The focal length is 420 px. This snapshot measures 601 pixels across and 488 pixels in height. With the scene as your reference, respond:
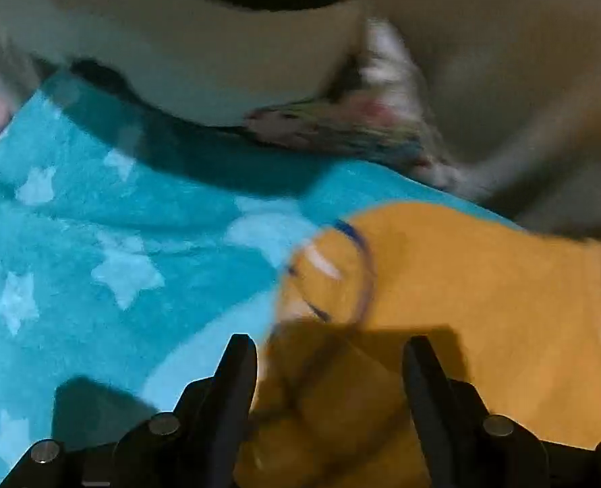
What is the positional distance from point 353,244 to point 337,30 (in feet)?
0.350

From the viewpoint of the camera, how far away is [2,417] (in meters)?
0.235

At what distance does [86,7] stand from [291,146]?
153mm

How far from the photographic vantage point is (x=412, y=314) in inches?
7.78

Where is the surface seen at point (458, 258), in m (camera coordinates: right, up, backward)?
(0.082, -0.008, -0.205)

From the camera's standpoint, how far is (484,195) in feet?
0.846

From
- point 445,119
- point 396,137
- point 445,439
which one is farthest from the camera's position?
point 445,119

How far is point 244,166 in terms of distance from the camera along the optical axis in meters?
0.274

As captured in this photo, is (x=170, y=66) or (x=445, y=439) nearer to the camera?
(x=445, y=439)

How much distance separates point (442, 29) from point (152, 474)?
0.813ft

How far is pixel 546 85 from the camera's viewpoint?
7.57 inches

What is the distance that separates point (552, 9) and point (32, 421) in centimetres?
39.7

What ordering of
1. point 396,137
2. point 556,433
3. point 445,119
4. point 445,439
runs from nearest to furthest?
point 445,439 < point 556,433 < point 396,137 < point 445,119

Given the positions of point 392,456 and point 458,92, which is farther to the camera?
point 458,92

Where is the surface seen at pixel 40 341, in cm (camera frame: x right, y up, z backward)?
(-19.0, -7.1, -25.5)

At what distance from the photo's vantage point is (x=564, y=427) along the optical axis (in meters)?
0.156

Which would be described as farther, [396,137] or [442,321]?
[396,137]

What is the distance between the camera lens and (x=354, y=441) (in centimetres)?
17.3

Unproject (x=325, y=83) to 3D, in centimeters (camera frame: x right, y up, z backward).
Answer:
(1.2, 8.4, -20.5)

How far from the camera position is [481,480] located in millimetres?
65

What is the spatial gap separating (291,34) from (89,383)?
0.237 meters

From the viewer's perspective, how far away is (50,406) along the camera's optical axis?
23.3 centimetres

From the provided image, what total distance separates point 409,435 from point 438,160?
166mm
